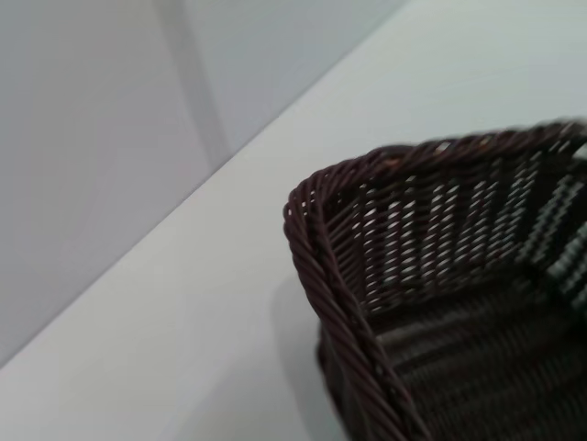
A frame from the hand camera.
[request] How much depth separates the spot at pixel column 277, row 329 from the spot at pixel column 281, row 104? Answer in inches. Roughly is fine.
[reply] Roughly 5 in
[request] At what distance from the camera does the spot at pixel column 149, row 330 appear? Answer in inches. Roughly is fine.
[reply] Roughly 17 in
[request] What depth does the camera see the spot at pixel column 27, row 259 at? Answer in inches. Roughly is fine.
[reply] Roughly 16 in
